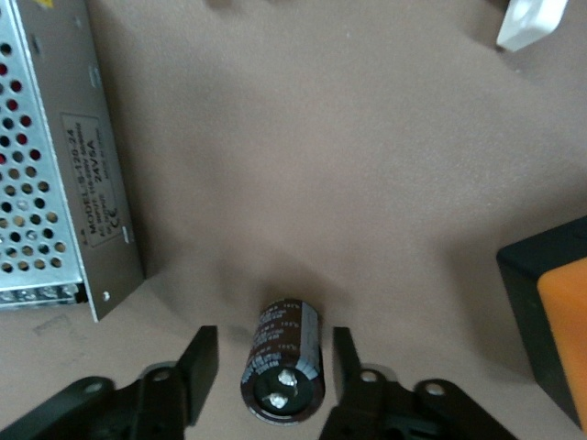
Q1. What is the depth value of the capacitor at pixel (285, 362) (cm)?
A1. It's roughly 11.6 centimetres from the lens.

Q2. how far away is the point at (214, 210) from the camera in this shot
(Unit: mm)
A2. I'd say 153 millimetres.

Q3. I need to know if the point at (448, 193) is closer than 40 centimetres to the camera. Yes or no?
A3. yes

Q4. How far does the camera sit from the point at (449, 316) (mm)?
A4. That's 162 millimetres.

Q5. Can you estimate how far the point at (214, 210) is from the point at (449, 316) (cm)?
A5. Somewhere around 11.6 centimetres.

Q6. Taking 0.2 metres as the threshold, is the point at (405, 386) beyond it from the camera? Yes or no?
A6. no

